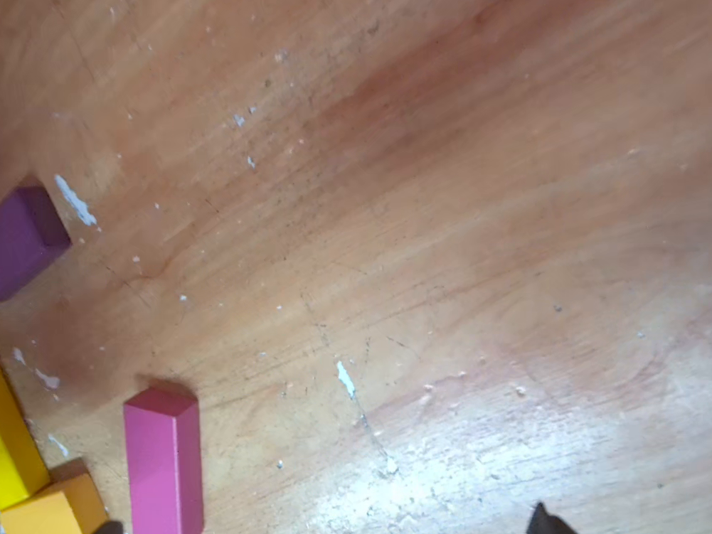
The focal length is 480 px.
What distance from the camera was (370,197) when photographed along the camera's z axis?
159mm

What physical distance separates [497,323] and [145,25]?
0.532 feet

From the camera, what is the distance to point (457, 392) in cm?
16.0

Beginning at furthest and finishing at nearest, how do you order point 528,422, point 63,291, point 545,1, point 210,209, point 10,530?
point 10,530 → point 63,291 → point 210,209 → point 528,422 → point 545,1

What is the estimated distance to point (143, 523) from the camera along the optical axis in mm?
206

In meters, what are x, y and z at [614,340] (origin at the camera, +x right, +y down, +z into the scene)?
(0.074, 0.020, 0.142)

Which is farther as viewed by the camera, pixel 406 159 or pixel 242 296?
pixel 242 296

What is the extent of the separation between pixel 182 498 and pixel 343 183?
14.1 cm

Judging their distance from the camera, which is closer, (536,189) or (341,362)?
(536,189)

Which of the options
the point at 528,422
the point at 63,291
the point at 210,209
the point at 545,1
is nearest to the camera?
the point at 545,1

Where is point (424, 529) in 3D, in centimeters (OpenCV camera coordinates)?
(2.4, 8.9, 17.3)

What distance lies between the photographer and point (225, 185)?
178 millimetres

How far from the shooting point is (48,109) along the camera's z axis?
20.2 cm

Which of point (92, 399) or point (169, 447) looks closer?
point (169, 447)

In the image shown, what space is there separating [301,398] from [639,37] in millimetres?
149

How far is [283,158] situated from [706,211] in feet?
0.408

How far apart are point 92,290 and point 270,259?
3.77 inches

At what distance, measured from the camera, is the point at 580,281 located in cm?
14.2

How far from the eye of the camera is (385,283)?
0.162m

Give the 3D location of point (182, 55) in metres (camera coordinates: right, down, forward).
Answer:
(-0.065, -0.073, 0.175)

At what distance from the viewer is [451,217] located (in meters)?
0.151

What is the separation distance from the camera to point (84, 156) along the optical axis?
19.9 centimetres

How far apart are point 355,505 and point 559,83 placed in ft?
0.495
